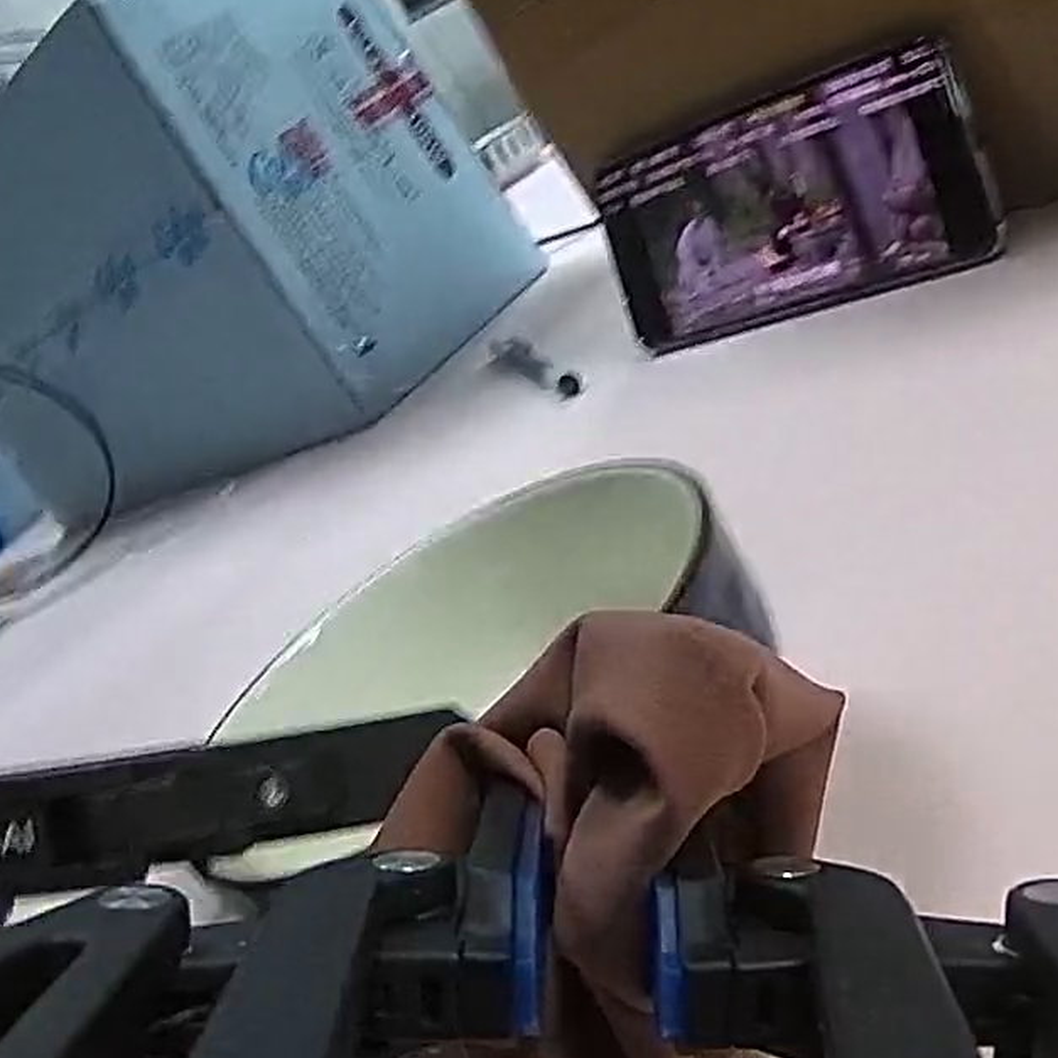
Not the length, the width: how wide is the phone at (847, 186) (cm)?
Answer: About 7.7 centimetres.
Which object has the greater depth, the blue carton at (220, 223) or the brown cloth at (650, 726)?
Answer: The blue carton.
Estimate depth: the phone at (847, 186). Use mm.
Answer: About 416 millimetres.
